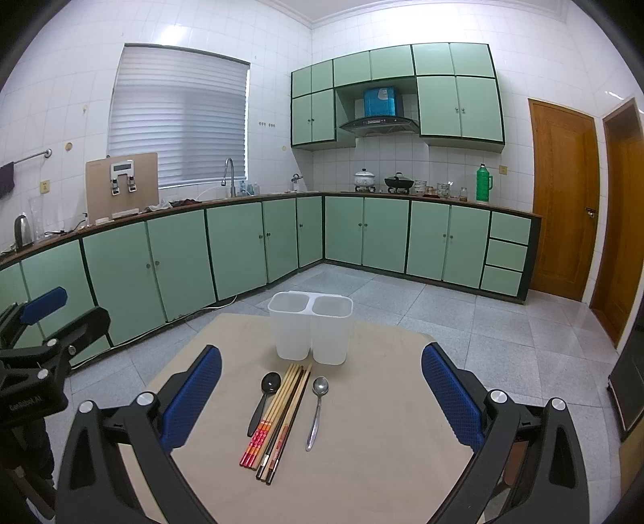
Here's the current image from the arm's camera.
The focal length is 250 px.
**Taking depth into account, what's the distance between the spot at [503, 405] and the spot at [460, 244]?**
2.16m.

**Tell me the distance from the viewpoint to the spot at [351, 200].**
2.39m.

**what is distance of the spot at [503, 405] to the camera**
0.06m.

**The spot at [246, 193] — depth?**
2.32m.

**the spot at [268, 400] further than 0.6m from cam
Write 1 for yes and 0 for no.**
0

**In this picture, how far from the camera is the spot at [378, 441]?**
0.29m.

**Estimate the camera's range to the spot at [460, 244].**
1.88m.

